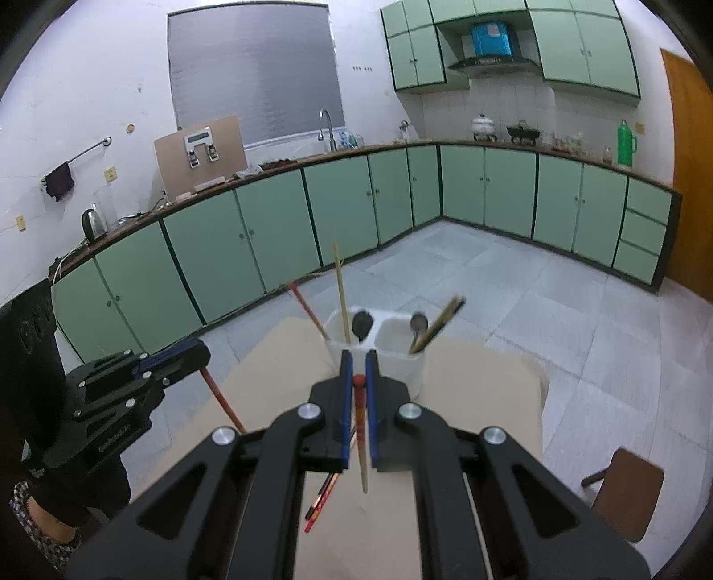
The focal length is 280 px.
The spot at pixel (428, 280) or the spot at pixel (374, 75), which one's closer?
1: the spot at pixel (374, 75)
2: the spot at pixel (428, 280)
2

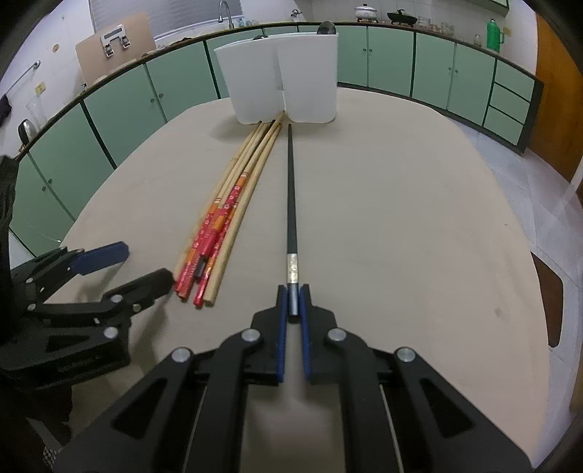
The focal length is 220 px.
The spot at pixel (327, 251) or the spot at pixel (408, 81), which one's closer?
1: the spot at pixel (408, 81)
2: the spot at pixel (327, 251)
2

